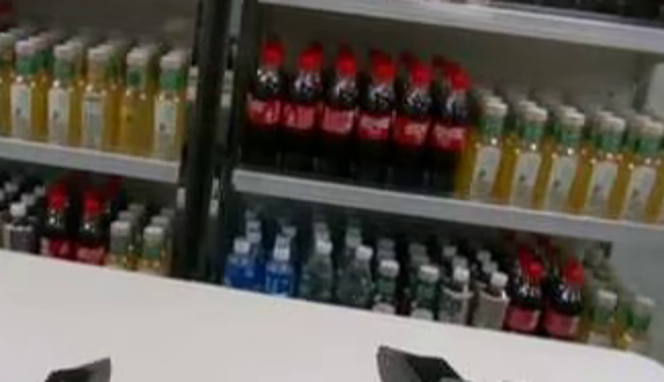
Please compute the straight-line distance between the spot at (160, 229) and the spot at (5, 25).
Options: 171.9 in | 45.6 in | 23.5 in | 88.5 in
23.5 in
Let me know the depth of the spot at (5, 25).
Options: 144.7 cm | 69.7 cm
144.7 cm
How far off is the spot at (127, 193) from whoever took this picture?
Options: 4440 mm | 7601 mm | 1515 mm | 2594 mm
1515 mm
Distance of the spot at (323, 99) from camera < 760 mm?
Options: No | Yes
No
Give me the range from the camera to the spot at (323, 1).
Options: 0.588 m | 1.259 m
1.259 m
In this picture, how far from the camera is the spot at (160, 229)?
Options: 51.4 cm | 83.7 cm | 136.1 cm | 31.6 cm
136.1 cm
